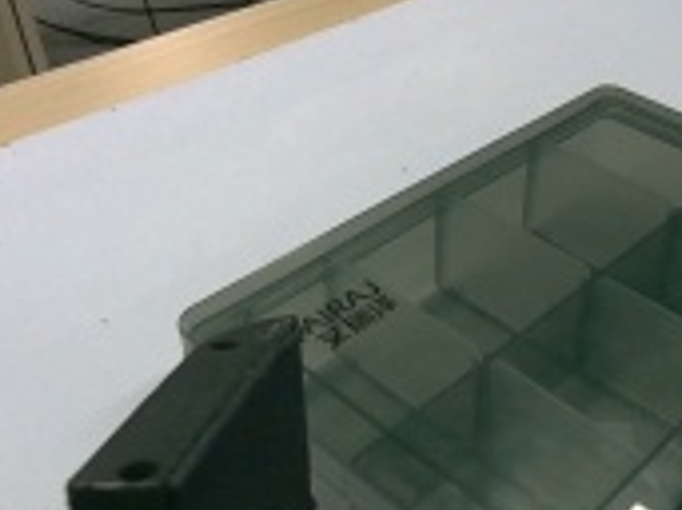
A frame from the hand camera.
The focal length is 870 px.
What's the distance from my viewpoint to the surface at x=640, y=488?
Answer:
roughly 18.3 centimetres
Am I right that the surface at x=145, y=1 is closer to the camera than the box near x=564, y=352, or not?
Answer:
no
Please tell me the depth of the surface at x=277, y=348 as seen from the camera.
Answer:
roughly 9.2 centimetres
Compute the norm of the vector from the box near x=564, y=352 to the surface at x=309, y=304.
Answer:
roughly 7.7 centimetres
